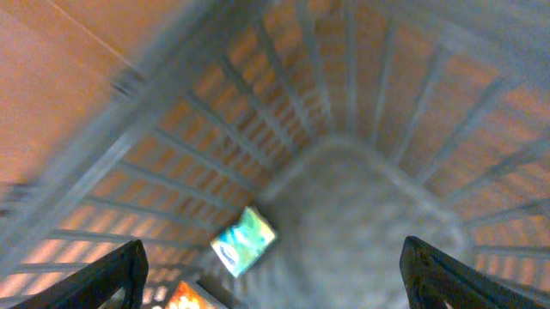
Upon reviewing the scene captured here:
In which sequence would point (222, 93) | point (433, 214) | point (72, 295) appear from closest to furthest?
1. point (72, 295)
2. point (222, 93)
3. point (433, 214)

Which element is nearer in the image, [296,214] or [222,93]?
[222,93]

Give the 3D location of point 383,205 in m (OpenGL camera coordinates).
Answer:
(0.147, -0.069, -0.383)

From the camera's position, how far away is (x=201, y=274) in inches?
16.77

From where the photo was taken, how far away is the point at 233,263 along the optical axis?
1.340ft

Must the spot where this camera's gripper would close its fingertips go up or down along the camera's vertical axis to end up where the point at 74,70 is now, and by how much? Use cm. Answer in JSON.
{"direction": "up", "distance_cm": 9.2}

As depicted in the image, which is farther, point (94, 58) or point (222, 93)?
point (222, 93)

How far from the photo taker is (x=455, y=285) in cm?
6.5

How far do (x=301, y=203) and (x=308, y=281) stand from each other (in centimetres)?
10.9

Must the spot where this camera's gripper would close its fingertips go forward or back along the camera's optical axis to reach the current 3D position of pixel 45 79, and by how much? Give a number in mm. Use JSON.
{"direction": "forward", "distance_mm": 86}

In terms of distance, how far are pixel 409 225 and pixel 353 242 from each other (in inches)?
2.99

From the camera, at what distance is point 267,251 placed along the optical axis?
41.8 cm

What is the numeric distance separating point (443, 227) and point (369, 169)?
11.8 cm

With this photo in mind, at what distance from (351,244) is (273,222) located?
4.61 inches

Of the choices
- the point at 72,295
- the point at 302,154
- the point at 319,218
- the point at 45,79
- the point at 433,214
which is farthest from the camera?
the point at 302,154

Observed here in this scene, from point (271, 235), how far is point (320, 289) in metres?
0.099

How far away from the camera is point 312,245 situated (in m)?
0.400

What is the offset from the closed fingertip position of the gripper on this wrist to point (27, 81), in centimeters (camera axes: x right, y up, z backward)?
(-15.7, 8.1, -8.1)

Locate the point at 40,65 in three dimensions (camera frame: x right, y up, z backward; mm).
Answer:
(-150, 57, -176)

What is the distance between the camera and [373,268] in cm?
36.3

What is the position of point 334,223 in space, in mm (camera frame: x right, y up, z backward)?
(83, -98, -398)

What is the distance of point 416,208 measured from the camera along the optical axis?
1.206 feet

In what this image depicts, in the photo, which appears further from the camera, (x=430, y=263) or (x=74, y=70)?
(x=74, y=70)

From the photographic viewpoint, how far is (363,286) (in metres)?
0.361

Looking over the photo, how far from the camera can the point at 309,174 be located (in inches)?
16.95

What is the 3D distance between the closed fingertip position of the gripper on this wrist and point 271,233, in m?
0.326

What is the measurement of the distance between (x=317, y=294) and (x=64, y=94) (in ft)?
1.176
